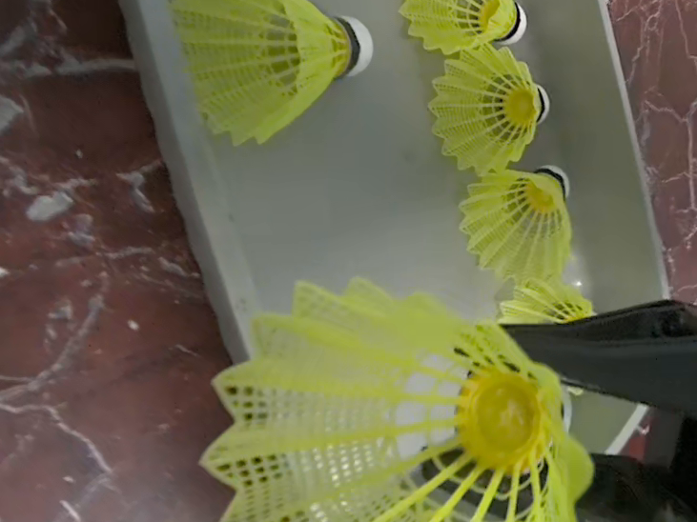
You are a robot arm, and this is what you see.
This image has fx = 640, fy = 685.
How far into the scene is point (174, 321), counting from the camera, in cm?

Point (174, 321) sits about 29 cm away.

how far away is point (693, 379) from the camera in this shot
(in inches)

Its depth is about 5 in.

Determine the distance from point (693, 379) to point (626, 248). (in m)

approx 0.27 m

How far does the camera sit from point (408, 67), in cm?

About 34 cm from the camera.

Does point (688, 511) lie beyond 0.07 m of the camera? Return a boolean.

True

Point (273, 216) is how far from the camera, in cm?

It's about 30 cm away.

